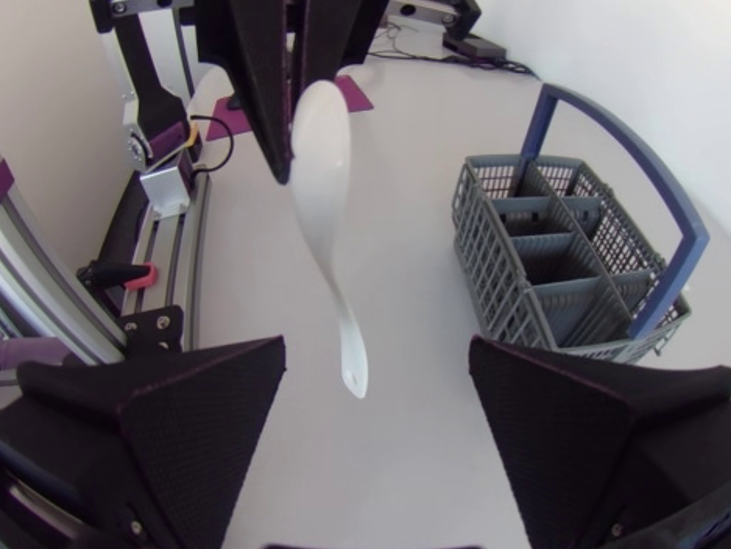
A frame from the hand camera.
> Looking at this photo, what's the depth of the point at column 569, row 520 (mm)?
50 millimeters.
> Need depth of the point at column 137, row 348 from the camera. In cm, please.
25.1 centimeters.
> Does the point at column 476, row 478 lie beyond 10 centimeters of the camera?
Yes.
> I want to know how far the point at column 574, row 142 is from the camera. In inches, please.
23.3 inches.
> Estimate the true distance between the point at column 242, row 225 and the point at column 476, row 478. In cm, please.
40.1 centimeters.
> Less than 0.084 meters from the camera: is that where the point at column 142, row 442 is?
Yes.
